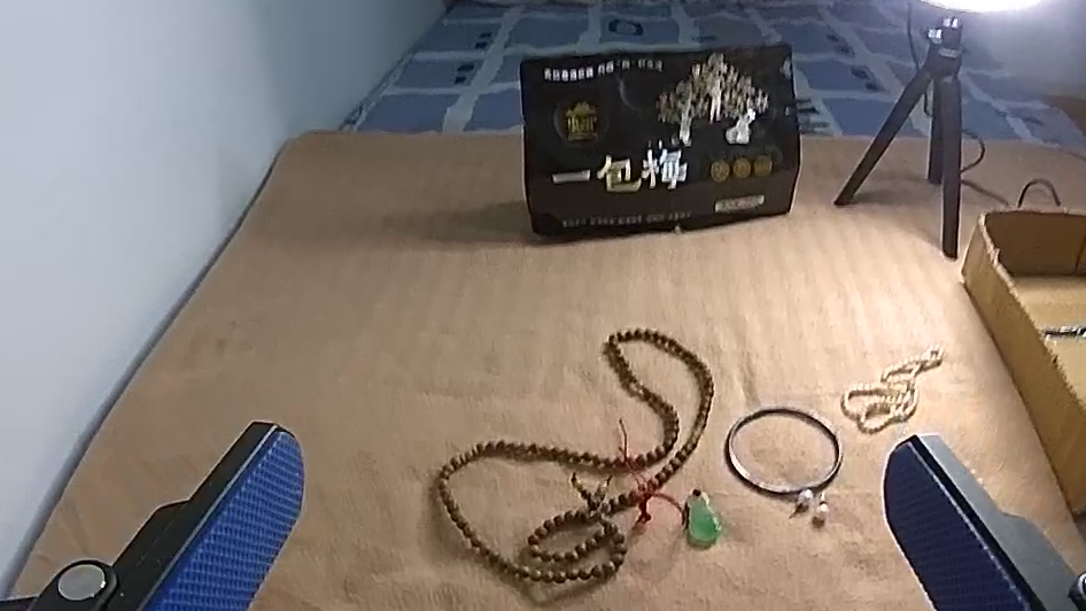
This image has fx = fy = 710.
(1) In the OpenGL convention, where the camera looks down the negative z axis, which object has the more negative z value, the black packet near (683,138) or the green pendant near (701,526)?
Solution: the black packet
(2) Pulled directly away from the camera, would the black packet near (683,138) lead the way ahead of the green pendant near (701,526)?
Solution: yes
